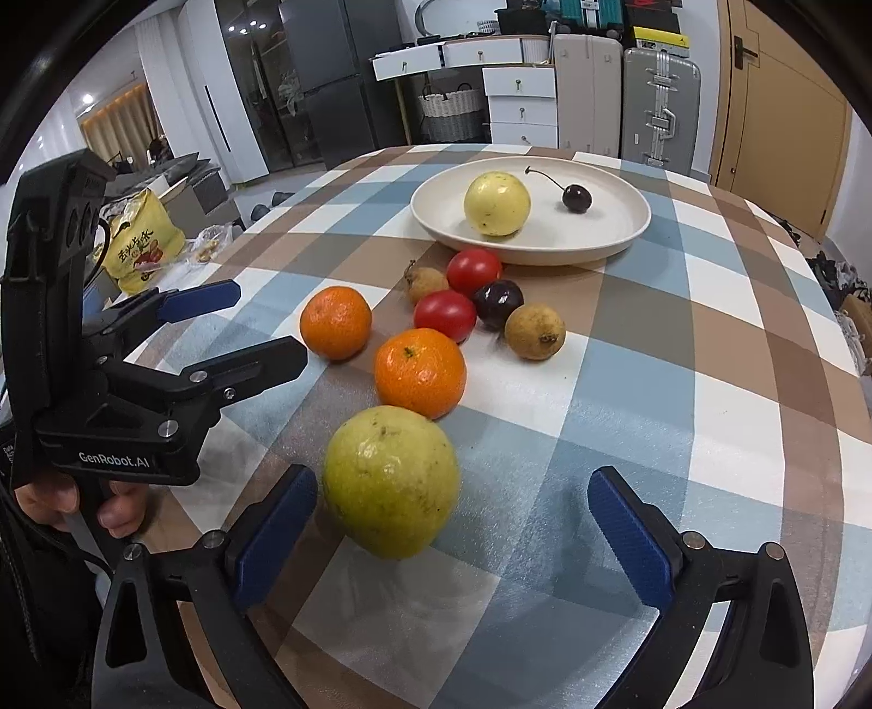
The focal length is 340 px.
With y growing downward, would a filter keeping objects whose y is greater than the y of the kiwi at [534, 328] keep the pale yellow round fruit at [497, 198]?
no
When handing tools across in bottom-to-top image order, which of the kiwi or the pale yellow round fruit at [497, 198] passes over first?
the kiwi
